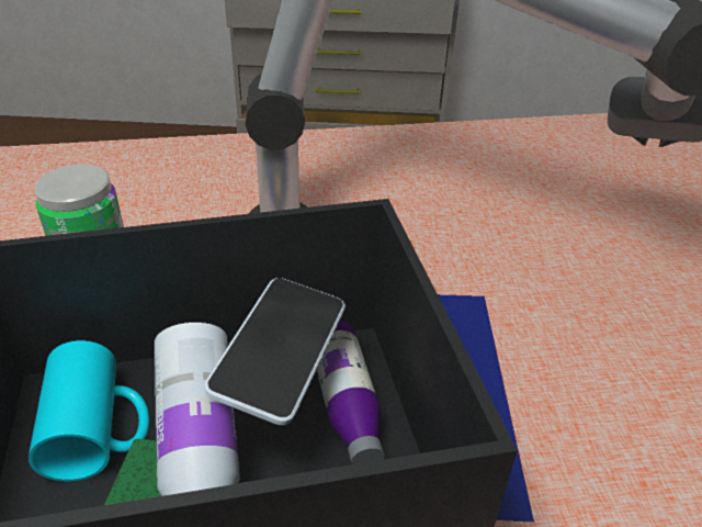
> I need to know which of the point at <522, 227> and the mug at <79, 413> is farther from the camera.
The point at <522, 227>
> What's the range from the camera to the bottle at <350, 395>? Use centimetres.
Approx. 59.2 cm
> From where this photo was taken, how far away is the phone at <276, 351>? Use centimetres.
Approx. 55.0 cm
> What distance separates the point at <498, 126> from the camera? Use centimetres.
Approx. 115.0 cm
> Would you say the point at <420, 133> sits under 170 cm away from the camera? Yes or no?
Yes
> what is distance of the point at <160, 354> to the camera
Use centimetres.
Approx. 53.9 cm
> Now find how far the phone at <276, 351> is from the mug at <79, 413>. Use centimetres.
Approx. 18.1 cm
> Tell me whether the point at <256, 311> is closer to the camera than the point at <248, 507>. Yes or no?
No
